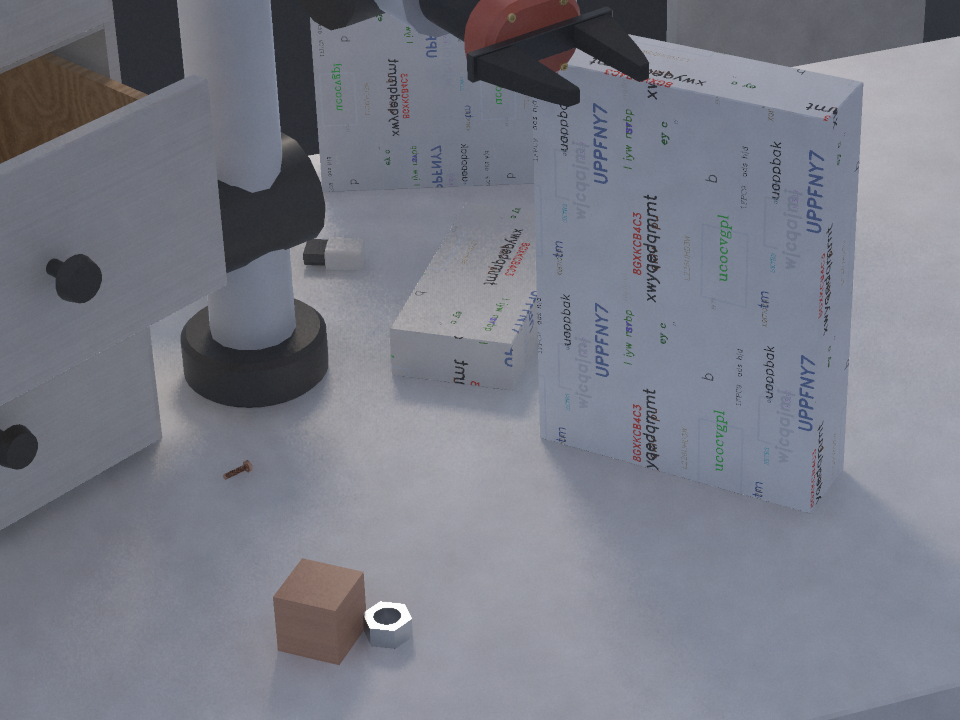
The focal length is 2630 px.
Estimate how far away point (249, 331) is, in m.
1.746
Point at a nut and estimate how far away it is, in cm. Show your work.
Position in the image: (387, 625)
Edges: (364, 625), (411, 625)
Apparent size = 411 - 364 = 47 px
Actual size ≈ 2.7 cm
Depth = focal length * actual size / apparent size = 2630 * 2.7 / 47 = 151.1 cm
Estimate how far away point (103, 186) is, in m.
1.477
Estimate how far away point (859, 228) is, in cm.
193.7
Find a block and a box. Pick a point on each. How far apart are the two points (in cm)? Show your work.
Block: at (320, 611), depth ≈ 150.8 cm
Box: at (699, 268), depth ≈ 158.5 cm
Difference across the image ≈ 30.0 cm
Depth difference = 158.5 - 150.8 = 7.7 cm
Total distance = sqrt(difference across the image^2 + depth difference^2) = sqrt(30.0^2 + 7.7^2) = 31.0 cm
